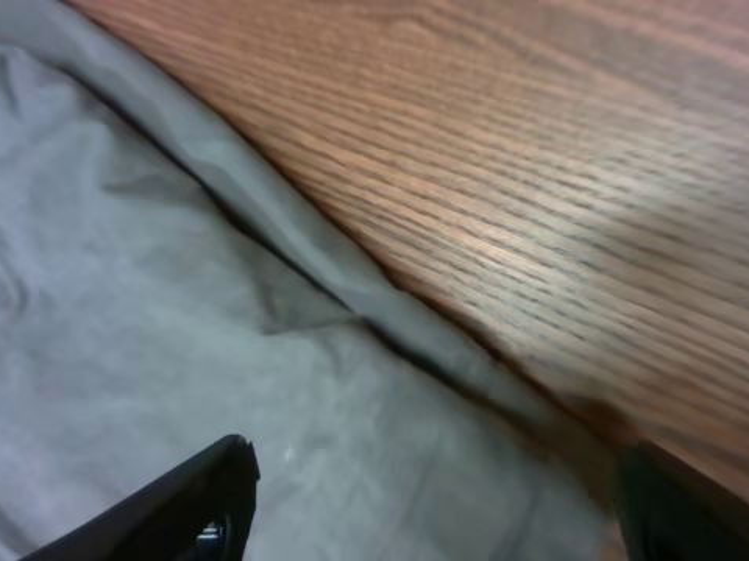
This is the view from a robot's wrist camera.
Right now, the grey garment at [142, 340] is 15.4 cm from the gripper tips.
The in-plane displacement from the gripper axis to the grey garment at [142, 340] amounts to 11.5 cm left and 3.3 cm down.
